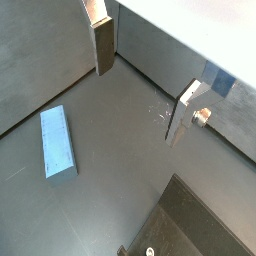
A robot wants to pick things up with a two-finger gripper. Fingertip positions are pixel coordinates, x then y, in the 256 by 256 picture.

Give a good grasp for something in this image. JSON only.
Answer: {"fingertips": [[40, 153], [77, 138]]}

